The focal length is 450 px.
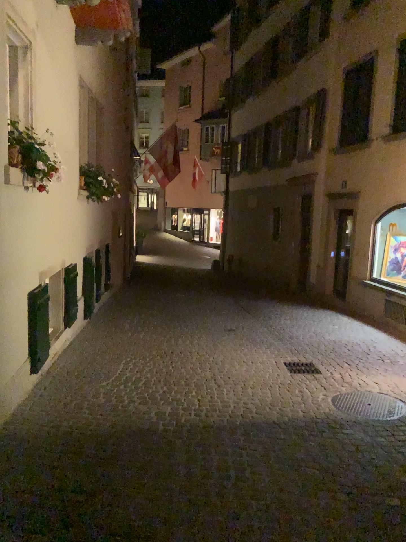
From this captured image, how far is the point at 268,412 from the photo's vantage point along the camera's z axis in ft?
13.5

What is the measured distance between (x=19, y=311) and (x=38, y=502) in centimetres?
178

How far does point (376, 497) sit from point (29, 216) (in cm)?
350

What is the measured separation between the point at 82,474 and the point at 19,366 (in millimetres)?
1372

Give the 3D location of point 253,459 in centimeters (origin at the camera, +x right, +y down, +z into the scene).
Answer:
(37, 140, 324)

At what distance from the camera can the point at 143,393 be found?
14.5 ft

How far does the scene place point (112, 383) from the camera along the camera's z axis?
15.2 feet

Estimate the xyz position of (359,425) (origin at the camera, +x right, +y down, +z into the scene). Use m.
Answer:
(1.38, 1.40, 3.94)

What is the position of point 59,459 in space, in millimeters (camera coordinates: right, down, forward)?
(-988, 1342, 3111)

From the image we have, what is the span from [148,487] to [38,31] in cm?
416

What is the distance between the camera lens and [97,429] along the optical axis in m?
3.60

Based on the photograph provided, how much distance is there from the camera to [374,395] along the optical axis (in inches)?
183

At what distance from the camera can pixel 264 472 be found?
3.07m

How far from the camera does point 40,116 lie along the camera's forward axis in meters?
4.30

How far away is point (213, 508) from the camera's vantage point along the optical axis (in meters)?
2.64

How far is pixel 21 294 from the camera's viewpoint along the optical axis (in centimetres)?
402
